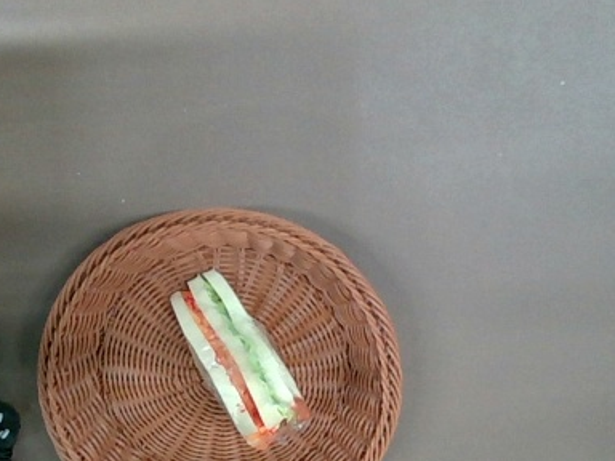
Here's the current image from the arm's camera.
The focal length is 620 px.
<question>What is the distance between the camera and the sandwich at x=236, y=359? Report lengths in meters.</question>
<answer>0.440 m</answer>
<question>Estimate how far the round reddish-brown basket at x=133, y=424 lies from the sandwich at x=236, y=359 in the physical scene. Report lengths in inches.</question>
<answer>6.1 in</answer>
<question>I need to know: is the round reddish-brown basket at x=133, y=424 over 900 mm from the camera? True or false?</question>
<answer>False</answer>
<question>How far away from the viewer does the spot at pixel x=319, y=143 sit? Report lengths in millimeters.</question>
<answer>517 mm</answer>
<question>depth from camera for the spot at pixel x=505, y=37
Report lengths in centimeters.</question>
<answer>51.6 cm</answer>
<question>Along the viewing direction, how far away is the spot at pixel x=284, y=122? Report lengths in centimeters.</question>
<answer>51.3 cm</answer>
